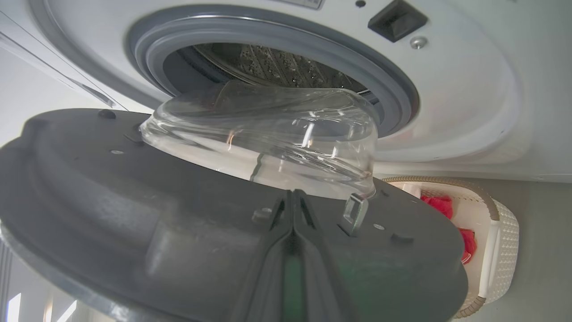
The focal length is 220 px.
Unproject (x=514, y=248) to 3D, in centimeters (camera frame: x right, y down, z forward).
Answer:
(35.9, 14.0, 32.0)

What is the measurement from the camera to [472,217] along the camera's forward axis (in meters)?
0.41

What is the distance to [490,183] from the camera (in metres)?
0.39

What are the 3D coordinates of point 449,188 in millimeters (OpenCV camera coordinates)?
(295, 53, 383)

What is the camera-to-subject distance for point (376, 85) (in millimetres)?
182

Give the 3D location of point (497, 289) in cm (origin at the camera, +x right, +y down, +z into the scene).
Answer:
(30.9, 19.0, 29.8)

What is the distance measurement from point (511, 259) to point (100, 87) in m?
0.65

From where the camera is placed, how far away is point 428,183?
1.347ft

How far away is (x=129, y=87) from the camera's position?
0.30 meters

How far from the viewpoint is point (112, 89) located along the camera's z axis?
0.942ft

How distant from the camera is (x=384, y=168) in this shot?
1.561ft

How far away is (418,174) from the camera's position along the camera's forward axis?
0.44m

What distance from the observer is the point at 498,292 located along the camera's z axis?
303 millimetres
